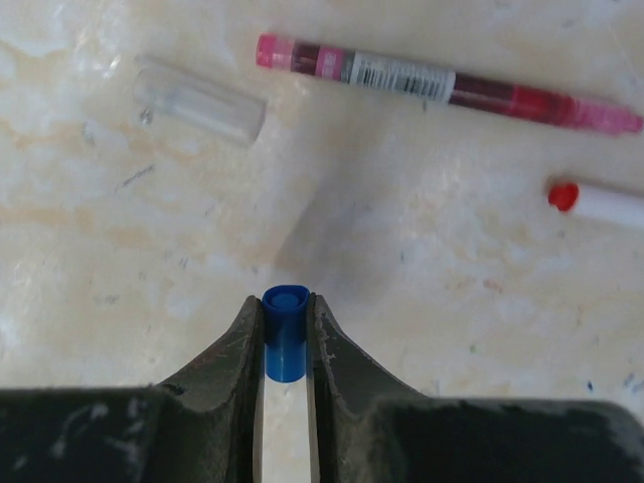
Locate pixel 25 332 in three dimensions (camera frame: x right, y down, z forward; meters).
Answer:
(-0.134, 0.041, 0.189)

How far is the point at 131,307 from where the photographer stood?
178 mm

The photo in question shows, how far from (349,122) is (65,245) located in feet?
0.399

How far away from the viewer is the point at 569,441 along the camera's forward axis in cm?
3.3

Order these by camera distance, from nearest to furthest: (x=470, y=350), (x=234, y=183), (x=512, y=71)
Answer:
(x=512, y=71) → (x=234, y=183) → (x=470, y=350)

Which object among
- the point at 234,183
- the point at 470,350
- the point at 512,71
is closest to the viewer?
the point at 512,71

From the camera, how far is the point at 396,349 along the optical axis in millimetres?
177

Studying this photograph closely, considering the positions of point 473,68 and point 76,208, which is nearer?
point 473,68

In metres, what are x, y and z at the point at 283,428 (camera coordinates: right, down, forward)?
(-0.018, 0.086, 0.199)

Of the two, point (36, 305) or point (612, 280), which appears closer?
point (612, 280)

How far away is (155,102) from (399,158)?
0.272 feet

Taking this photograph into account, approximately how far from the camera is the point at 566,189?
0.462ft

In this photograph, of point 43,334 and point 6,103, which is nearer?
point 6,103

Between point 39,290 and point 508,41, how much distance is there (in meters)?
0.198

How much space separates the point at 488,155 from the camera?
5.65 inches

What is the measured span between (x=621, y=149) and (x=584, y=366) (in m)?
0.085

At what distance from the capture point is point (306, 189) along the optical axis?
153mm

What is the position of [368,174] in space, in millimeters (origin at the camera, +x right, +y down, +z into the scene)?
(16, -23, 149)

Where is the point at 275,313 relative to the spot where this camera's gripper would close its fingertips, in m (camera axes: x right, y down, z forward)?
(-0.003, 0.000, -0.016)

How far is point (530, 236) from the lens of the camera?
6.06 inches

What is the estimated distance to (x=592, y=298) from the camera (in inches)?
6.36

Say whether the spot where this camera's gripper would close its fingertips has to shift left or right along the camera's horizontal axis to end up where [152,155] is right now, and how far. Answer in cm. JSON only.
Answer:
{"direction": "left", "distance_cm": 4.9}

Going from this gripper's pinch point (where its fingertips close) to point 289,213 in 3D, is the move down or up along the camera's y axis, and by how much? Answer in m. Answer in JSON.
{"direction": "up", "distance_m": 0.031}

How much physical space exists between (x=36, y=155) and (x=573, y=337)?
0.212 metres

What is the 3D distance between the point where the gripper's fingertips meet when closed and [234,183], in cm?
4.7

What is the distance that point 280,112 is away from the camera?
0.468 feet

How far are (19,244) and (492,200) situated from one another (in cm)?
18.2
